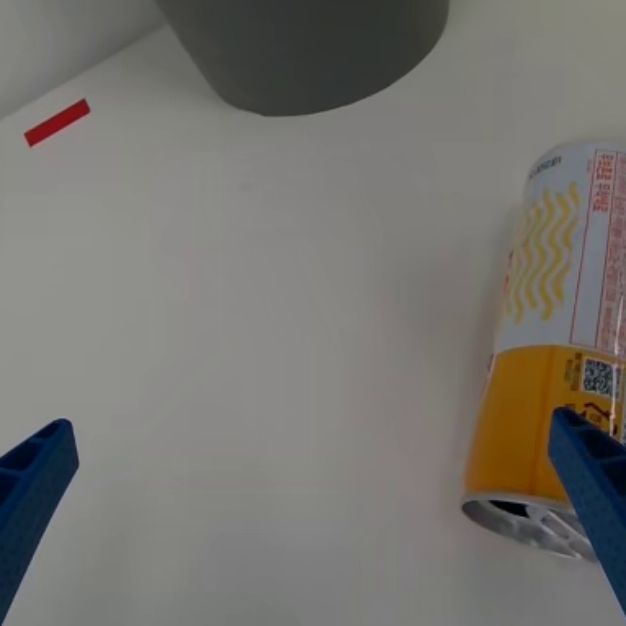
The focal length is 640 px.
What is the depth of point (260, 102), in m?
0.36
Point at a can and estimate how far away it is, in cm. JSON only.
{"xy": [582, 296], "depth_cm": 19.3}
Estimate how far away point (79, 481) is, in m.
0.26
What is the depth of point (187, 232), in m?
0.33
